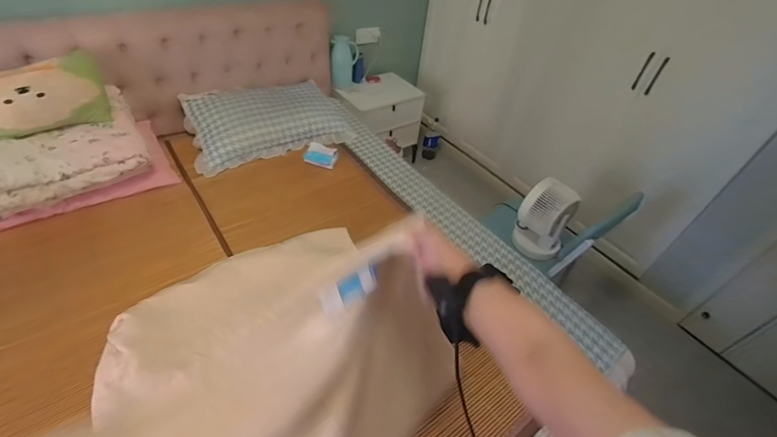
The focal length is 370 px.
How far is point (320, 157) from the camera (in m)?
1.853
